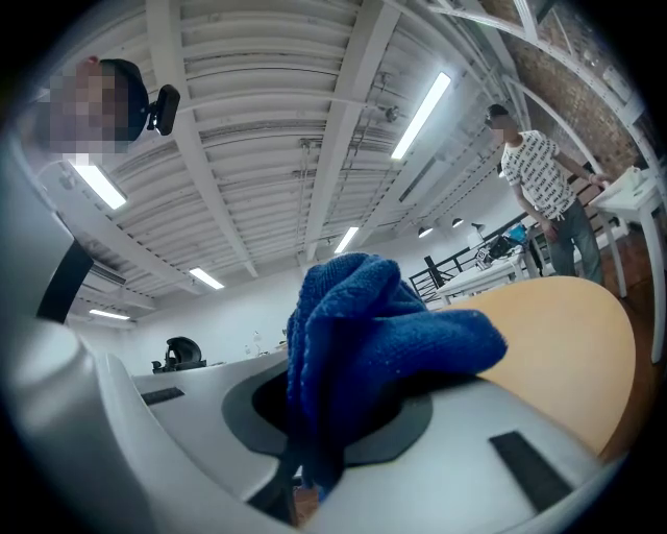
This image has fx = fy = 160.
Which object has the greater depth, the cloth located at x=365, y=345 or point x=390, y=222?
Answer: point x=390, y=222
What's the distance between the cloth located at x=365, y=345 and point x=190, y=252? Round it.
Answer: approx. 352 centimeters
Depth comparison between point x=267, y=190 and point x=237, y=293: which is farther?
Answer: point x=237, y=293
Depth to point x=419, y=214, please. Round it.
Answer: approx. 393 centimeters
Estimate the distance between the camera and point x=246, y=298. Round it.
Answer: approx. 343 centimeters
Report the depth value at point x=422, y=356. Round it.
Answer: approx. 5 centimeters
Find the depth of point x=190, y=252. Round it.
Answer: approx. 234 centimeters
